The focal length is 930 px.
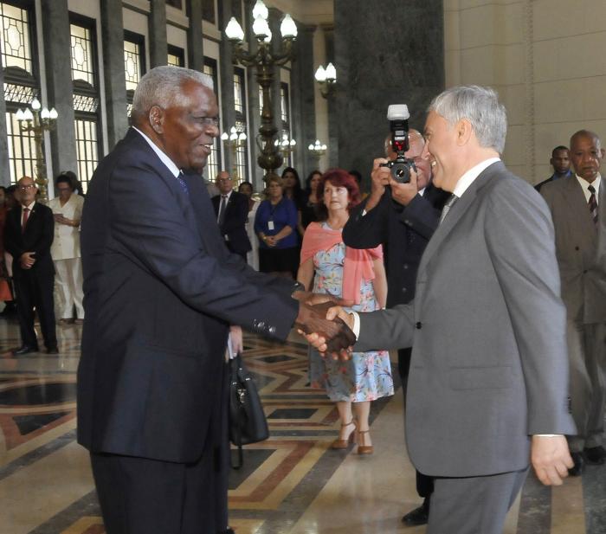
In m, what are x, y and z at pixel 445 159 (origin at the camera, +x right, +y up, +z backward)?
(0.40, 0.30, -2.60)

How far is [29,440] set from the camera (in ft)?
20.3

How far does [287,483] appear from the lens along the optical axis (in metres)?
5.03

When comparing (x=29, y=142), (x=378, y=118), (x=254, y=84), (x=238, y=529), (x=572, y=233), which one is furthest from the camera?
(x=254, y=84)

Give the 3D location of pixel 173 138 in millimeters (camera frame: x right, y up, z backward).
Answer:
(-421, 417, -3027)

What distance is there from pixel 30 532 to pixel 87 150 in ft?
57.8

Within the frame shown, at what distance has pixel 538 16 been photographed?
8016mm

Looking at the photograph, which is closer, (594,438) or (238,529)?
(238,529)

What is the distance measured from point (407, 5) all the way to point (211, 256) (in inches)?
202

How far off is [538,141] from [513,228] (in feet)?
19.9

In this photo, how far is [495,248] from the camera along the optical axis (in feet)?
7.86

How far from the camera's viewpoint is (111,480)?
9.82ft

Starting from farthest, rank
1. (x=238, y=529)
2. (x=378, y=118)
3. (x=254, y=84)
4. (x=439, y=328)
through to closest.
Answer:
(x=254, y=84) > (x=378, y=118) > (x=238, y=529) > (x=439, y=328)

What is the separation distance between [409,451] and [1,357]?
7.66m

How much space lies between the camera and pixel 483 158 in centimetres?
257

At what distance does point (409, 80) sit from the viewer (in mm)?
7730

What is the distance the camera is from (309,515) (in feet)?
14.9

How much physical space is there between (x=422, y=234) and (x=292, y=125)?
34857 millimetres

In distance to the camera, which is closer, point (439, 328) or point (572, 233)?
point (439, 328)

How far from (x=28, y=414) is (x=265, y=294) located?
445 cm

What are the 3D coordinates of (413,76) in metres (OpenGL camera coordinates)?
(0.92, 1.58, -7.73)

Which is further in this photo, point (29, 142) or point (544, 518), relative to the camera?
point (29, 142)

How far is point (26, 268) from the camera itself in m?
9.66
